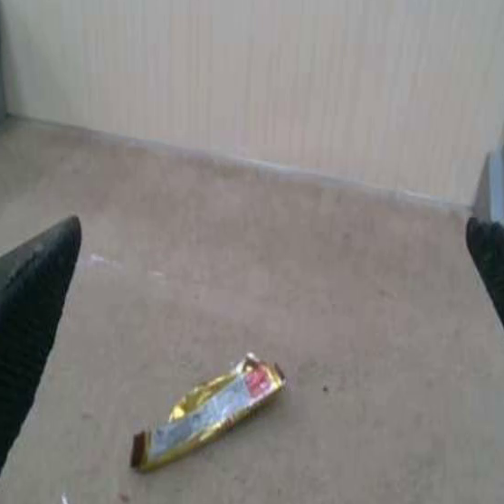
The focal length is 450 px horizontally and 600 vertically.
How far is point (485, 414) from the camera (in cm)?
56.7
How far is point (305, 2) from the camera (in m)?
0.937
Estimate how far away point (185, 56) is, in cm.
105.7
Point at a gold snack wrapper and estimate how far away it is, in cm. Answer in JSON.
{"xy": [221, 402], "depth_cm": 51.7}
